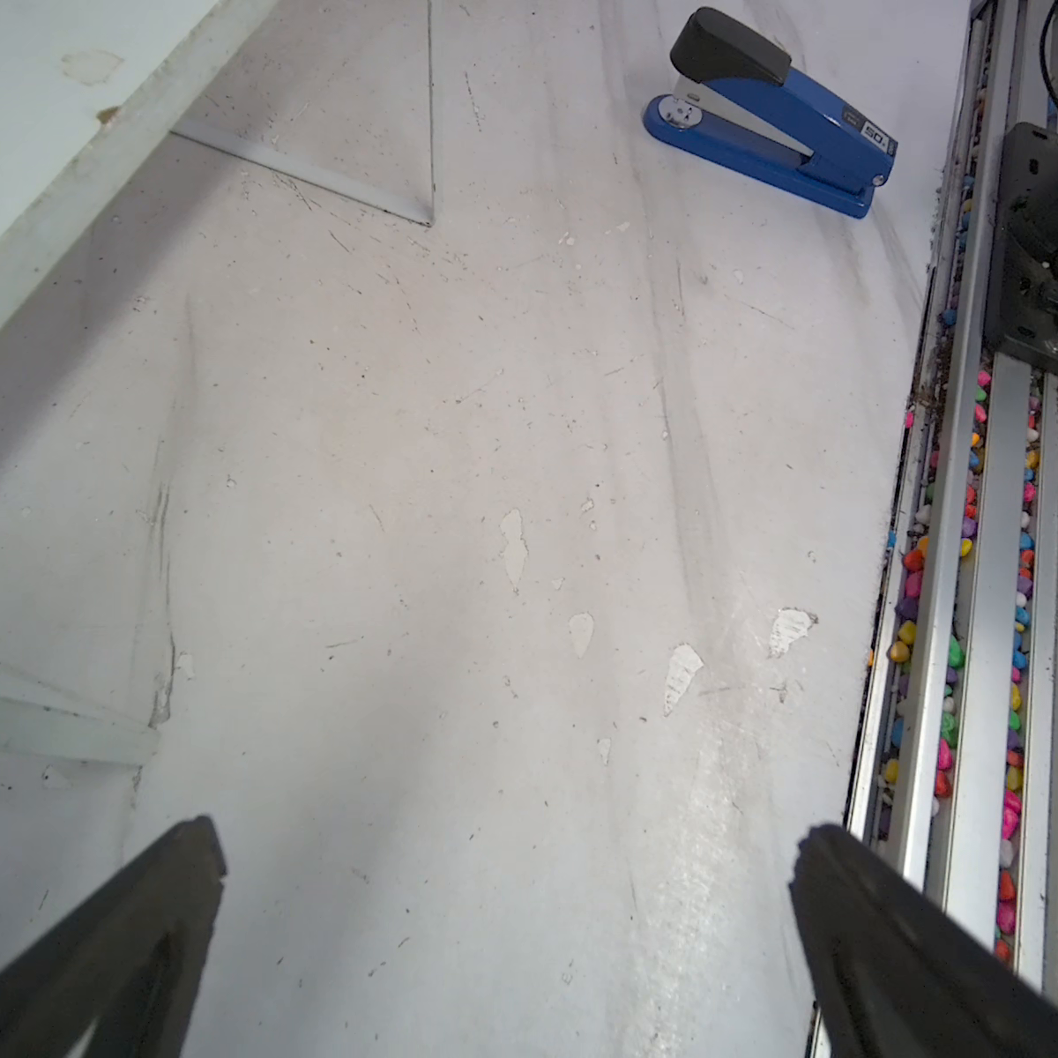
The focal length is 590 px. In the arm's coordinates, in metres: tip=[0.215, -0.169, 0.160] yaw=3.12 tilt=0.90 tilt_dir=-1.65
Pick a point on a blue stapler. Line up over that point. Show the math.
Blue stapler: at (750, 115)
Where the gripper would land: (489, 832)
Error right in the picture: about 0.153 m
Error up in the picture: about 0.374 m
Picture right, in the arm's axes = (cos(yaw), sin(yaw)) = (cos(3.12), sin(3.12)) = (-1.000, 0.022)
Picture up, in the arm's axes = (-sin(yaw), cos(yaw)) = (-0.022, -1.000)
Move = error right * picture right + error up * picture up = 0.153 * (-1.000, 0.022) + 0.374 * (-0.022, -1.000) = (-0.161, -0.371) m
Goal = tip + move = (0.215, -0.169) + (-0.161, -0.371) = (0.054, -0.540) m
Distance to move = sqrt((-0.161)^2 + (-0.371)^2) = 0.404 m
Lined up before moving (within 0.02 m)? 0.404 >= 0.02, so no
